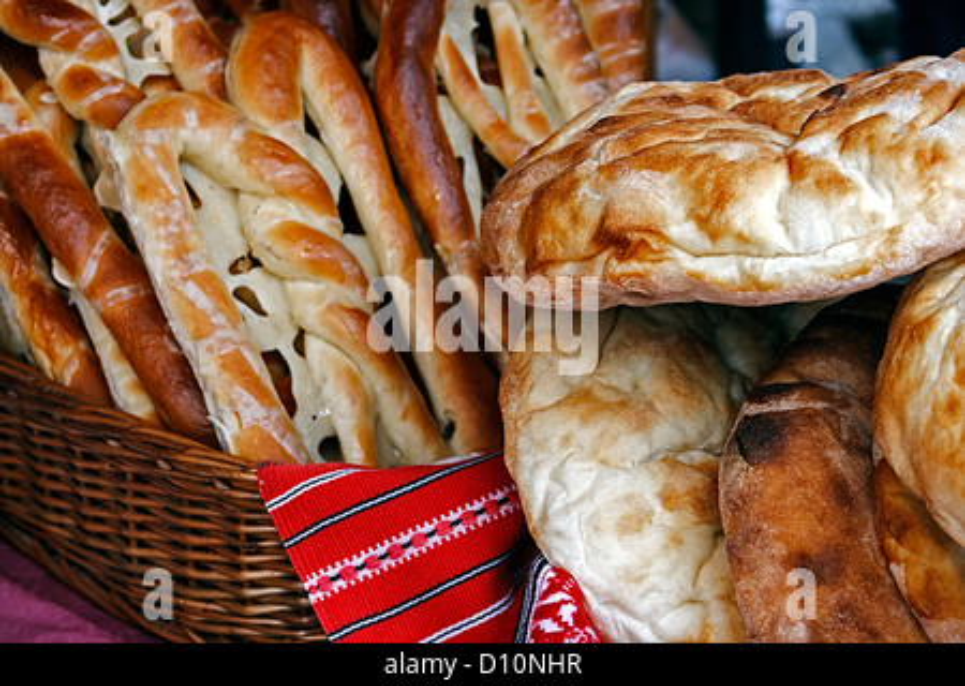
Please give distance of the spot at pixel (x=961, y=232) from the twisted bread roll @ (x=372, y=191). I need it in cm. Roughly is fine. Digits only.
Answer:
35
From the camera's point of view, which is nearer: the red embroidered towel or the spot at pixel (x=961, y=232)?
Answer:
spot at pixel (x=961, y=232)
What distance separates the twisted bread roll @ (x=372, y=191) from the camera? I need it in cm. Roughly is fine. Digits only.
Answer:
83
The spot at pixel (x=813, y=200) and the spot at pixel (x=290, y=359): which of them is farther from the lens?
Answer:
spot at pixel (x=290, y=359)
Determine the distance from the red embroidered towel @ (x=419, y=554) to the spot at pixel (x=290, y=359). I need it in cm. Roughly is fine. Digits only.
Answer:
14
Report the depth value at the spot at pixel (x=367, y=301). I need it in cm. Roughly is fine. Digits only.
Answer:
81
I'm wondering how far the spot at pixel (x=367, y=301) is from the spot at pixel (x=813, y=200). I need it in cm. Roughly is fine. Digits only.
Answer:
30
